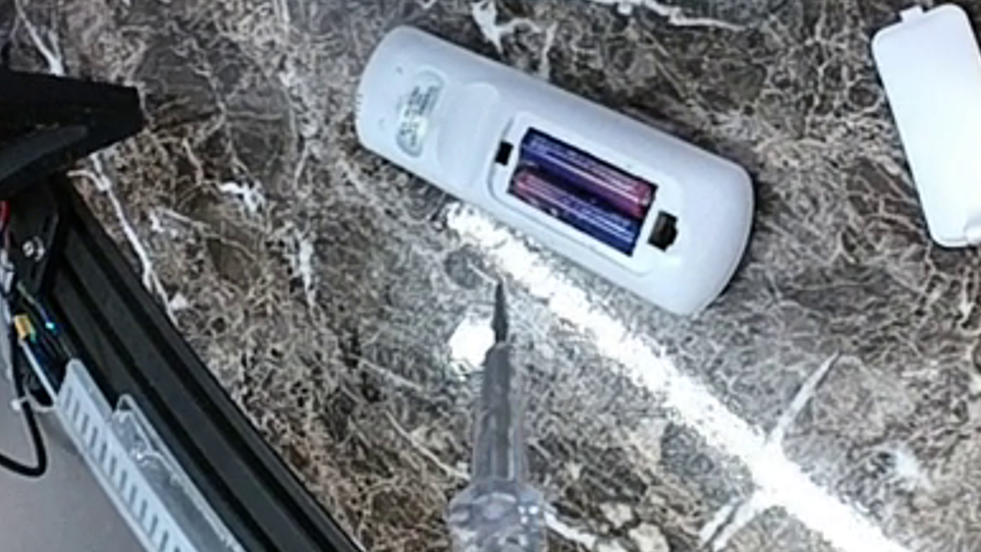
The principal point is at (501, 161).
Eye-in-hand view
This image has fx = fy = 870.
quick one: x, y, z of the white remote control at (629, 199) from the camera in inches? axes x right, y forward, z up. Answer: (1.4, 9.4, -0.4)
